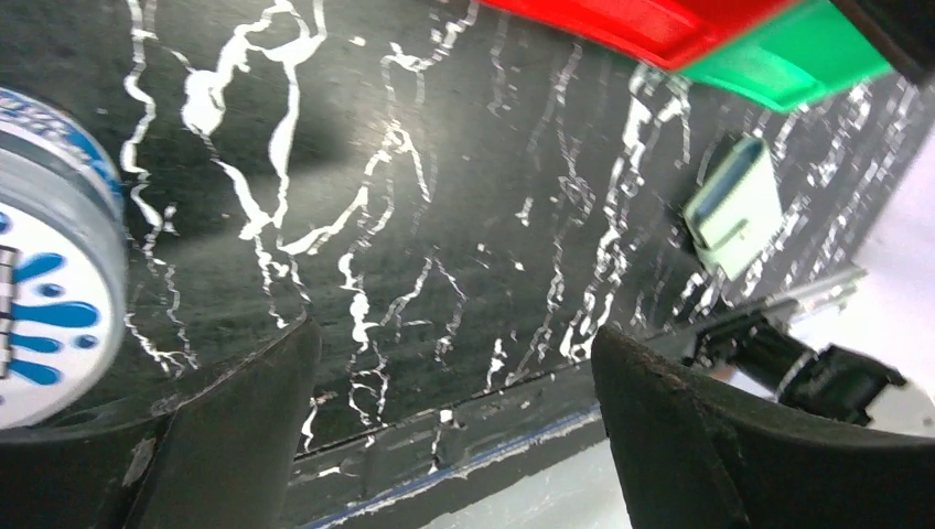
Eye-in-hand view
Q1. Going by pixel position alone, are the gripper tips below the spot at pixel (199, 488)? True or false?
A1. False.

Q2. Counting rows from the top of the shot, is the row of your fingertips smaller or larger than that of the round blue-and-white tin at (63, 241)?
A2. Larger.

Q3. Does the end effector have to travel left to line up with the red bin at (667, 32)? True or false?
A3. False.

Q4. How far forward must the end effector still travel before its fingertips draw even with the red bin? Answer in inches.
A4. Around 4.8 inches.

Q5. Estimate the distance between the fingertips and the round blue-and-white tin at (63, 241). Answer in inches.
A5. Around 3.8 inches.

